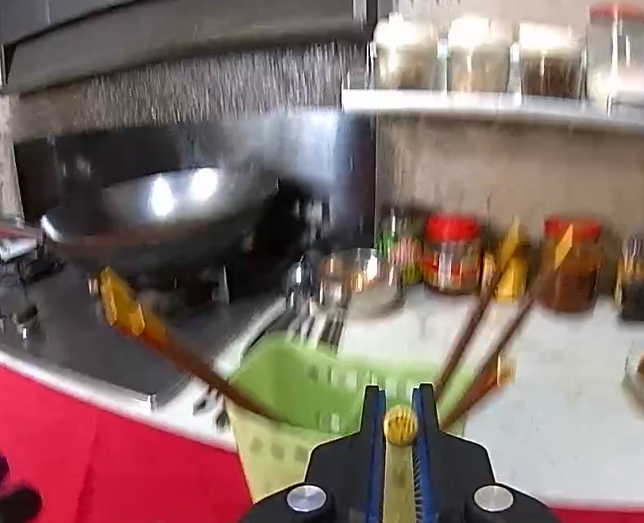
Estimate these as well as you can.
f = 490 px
Point column 537, row 192 has a depth from the camera of 658 millimeters.
The vector from point column 214, row 413 to point column 29, row 101 has a length of 956 millimeters.
Point column 549, row 336 sits 574 millimeters from the camera.
From the camera's viewpoint, the farther of point column 290, row 202 and point column 214, row 413 is point column 290, row 202.
The picture puts point column 29, row 101 at a depth of 985 millimeters.
The camera is separated from point column 98, row 13 by 792 millimeters.
The depth of point column 602, row 448 is 372 millimeters.
The direct distance between point column 602, row 448 and point column 549, row 336 works out to 219 millimeters.
